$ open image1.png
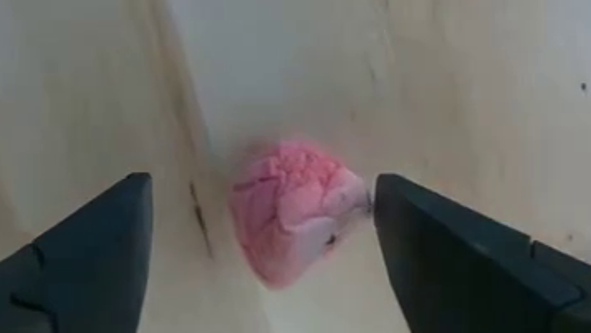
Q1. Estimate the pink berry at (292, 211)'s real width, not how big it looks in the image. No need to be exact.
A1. ~28 mm.

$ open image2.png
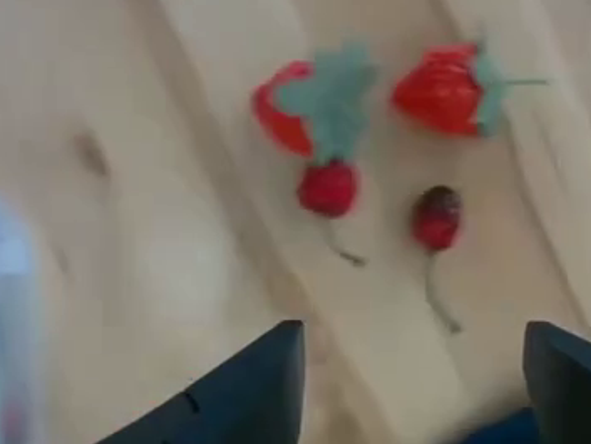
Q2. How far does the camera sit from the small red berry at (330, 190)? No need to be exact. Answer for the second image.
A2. ~196 mm.

